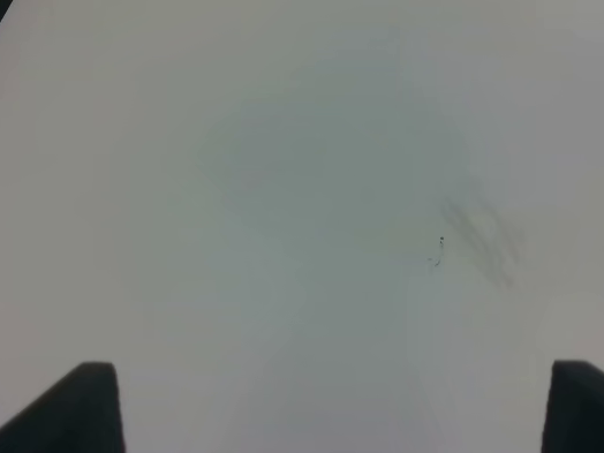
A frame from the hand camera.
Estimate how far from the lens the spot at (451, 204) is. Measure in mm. 417 millimetres
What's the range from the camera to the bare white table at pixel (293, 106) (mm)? 461 millimetres
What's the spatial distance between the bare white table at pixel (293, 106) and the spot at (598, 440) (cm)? 37.8 centimetres
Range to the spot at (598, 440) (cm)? 10.3 centimetres
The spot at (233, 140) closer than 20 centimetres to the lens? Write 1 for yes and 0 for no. 0
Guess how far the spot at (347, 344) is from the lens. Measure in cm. 36.2 centimetres
